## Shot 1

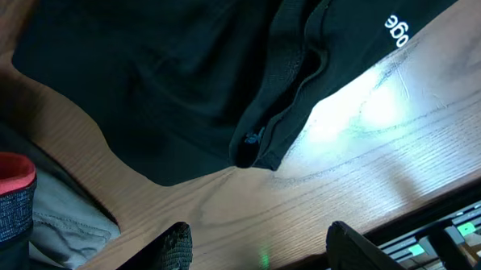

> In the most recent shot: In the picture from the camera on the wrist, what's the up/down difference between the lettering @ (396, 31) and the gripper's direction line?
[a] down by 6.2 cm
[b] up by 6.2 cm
b
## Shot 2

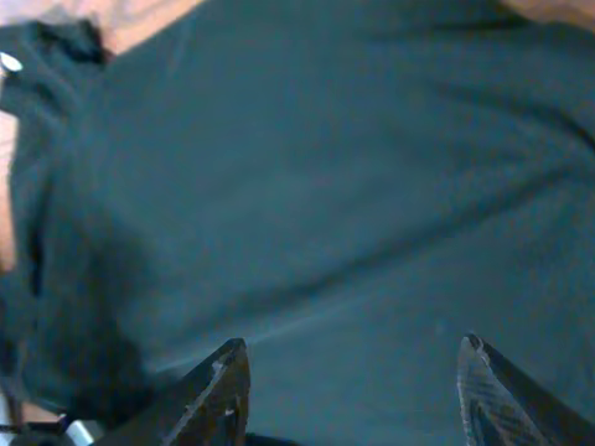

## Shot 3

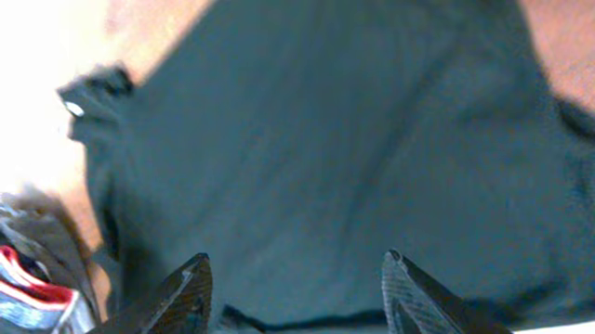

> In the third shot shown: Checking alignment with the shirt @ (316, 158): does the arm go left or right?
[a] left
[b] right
b
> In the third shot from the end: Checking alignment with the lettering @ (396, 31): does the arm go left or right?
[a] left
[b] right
b
